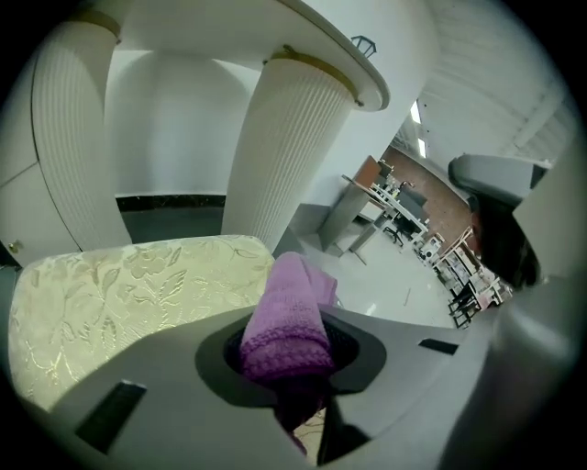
Of the two, the point at (332, 312) and the point at (406, 191), which is closest to the camera?
The point at (332, 312)
Of the two, the point at (378, 145) and the point at (256, 179), which is closest to the camera?
The point at (256, 179)
Of the two, the point at (315, 251) and the point at (222, 139), which is closest to the camera?
The point at (222, 139)
